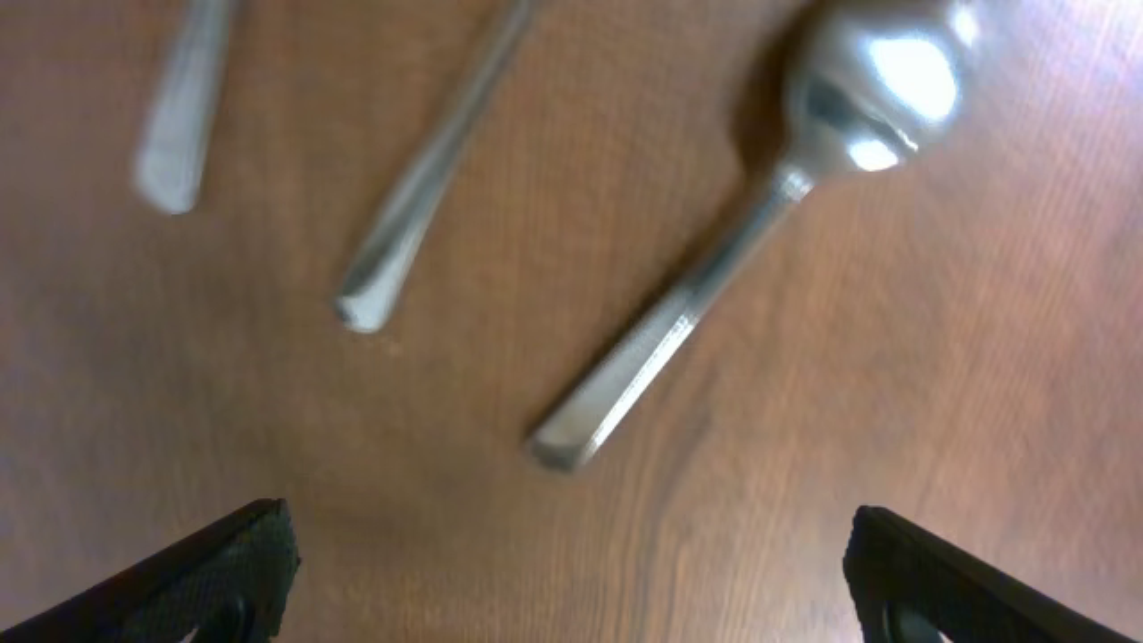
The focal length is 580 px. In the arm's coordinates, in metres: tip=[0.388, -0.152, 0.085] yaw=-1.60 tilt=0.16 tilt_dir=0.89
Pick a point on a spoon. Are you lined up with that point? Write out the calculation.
Spoon: at (879, 65)
Where the gripper would land: (604, 334)
Error right in the image ≈ 0.069 m
Error up in the image ≈ 0.078 m
Image right, in the arm's axes = (cos(yaw), sin(yaw)) = (cos(-1.60), sin(-1.60)) = (-0.029, -1.000)
Image up, in the arm's axes = (-sin(yaw), cos(yaw)) = (1.000, -0.029)
Move = error right · image right + error up · image up = 0.069 · (-0.029, -1.000) + 0.078 · (1.000, -0.029) = (0.076, -0.071) m
Goal = tip + move = (0.388, -0.152) + (0.076, -0.071) = (0.464, -0.223) m
Distance to move = √(0.076² + (-0.071)²) = 0.104 m
Lined up (within 0.02 m)? 0.104 ≥ 0.02, so no
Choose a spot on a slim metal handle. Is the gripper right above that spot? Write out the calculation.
Slim metal handle: at (577, 427)
Where the gripper would land: (604, 334)
Error right in the image ≈ -0.008 m
Error up in the image ≈ -0.033 m
Image right, in the arm's axes = (cos(yaw), sin(yaw)) = (cos(-1.60), sin(-1.60)) = (-0.029, -1.000)
Image up, in the arm's axes = (-sin(yaw), cos(yaw)) = (1.000, -0.029)
Move = error right · image right + error up · image up = -0.008 · (-0.029, -1.000) + (-0.033) · (1.000, -0.029) = (-0.033, 0.009) m
Goal = tip + move = (0.388, -0.152) + (-0.033, 0.009) = (0.355, -0.143) m
Distance to move = √((-0.033)² + 0.009²) = 0.034 m
Lined up (within 0.02 m)? 0.034 ≥ 0.02, so no
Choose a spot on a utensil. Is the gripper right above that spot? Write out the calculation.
Utensil: at (175, 140)
Where the gripper would land: (604, 334)
Error right in the image ≈ -0.134 m
Error up in the image ≈ 0.058 m
Image right, in the arm's axes = (cos(yaw), sin(yaw)) = (cos(-1.60), sin(-1.60)) = (-0.029, -1.000)
Image up, in the arm's axes = (-sin(yaw), cos(yaw)) = (1.000, -0.029)
Move = error right · image right + error up · image up = -0.134 · (-0.029, -1.000) + 0.058 · (1.000, -0.029) = (0.062, 0.132) m
Goal = tip + move = (0.388, -0.152) + (0.062, 0.132) = (0.450, -0.020) m
Distance to move = √(0.062² + 0.132²) = 0.146 m
Lined up (within 0.02 m)? 0.146 ≥ 0.02, so no
